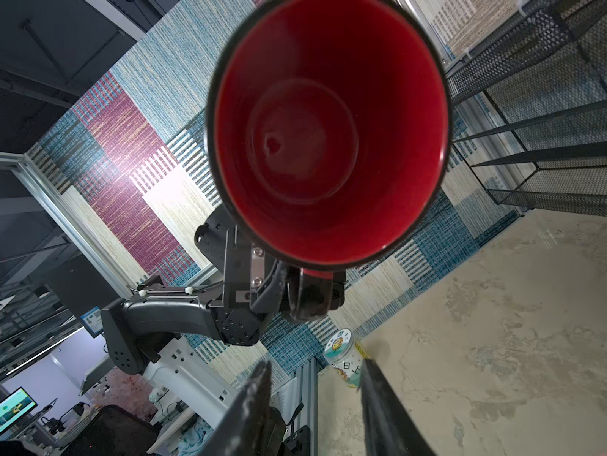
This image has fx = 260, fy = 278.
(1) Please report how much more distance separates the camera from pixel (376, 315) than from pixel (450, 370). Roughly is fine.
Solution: 0.32 metres
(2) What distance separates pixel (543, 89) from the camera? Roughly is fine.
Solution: 0.46 metres
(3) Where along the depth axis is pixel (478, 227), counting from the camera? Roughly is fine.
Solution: 0.70 metres
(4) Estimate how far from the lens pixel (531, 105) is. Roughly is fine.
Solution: 0.50 metres
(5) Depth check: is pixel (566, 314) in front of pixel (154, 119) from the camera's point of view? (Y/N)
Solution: Y
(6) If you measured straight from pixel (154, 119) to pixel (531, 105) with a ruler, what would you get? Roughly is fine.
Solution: 0.89 metres
